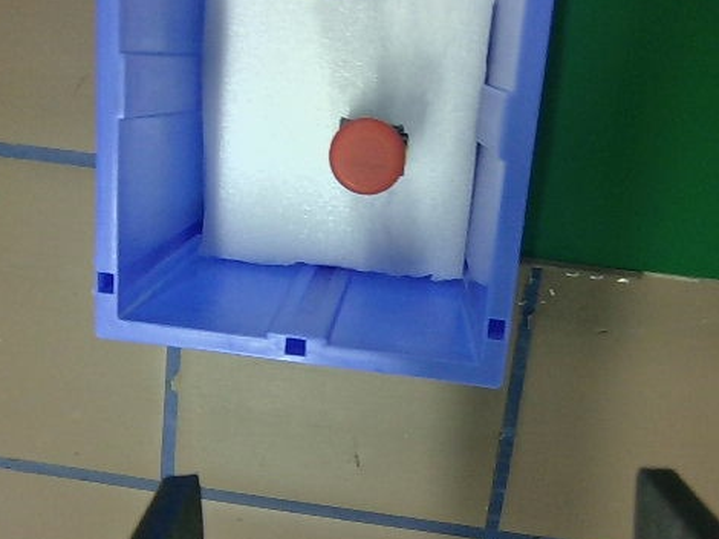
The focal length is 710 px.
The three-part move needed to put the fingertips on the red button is 0.3 inches left, 3.0 inches up and 7.6 inches forward.
